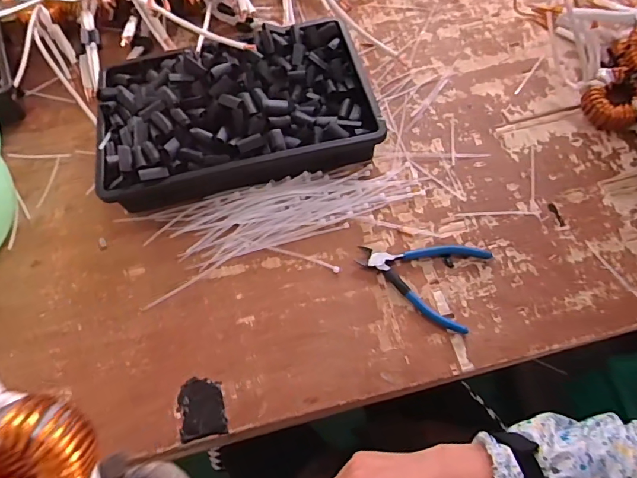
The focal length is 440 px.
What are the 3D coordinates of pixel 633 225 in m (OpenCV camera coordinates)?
(0.379, -0.017, 0.534)

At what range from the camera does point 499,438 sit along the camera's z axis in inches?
14.77

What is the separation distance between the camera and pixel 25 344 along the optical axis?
51.0cm

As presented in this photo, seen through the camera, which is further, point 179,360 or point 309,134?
point 309,134

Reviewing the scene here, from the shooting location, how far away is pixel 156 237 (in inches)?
22.47

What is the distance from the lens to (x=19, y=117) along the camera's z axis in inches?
26.97

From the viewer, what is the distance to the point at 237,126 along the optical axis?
56.5 centimetres

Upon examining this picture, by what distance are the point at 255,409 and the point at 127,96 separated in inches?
17.70

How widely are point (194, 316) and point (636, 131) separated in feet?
1.996

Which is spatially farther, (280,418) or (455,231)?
(455,231)

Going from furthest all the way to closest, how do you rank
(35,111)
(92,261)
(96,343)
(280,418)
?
1. (35,111)
2. (92,261)
3. (96,343)
4. (280,418)

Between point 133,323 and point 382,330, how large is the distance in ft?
0.945

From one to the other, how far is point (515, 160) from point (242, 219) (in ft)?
1.209

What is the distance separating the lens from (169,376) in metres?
0.485

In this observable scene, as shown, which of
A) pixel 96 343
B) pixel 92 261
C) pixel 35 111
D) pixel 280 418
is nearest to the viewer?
pixel 280 418

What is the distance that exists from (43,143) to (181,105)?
256 mm

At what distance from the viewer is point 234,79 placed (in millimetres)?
581

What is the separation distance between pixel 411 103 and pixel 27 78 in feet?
2.010

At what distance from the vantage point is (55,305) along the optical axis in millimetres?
536

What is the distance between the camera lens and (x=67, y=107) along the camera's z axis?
69.5 centimetres

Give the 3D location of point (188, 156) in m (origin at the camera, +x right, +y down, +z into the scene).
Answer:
(-0.159, -0.100, 0.544)

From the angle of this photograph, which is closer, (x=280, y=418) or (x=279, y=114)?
(x=280, y=418)

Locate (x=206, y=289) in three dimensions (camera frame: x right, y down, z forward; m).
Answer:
(-0.135, 0.061, 0.535)
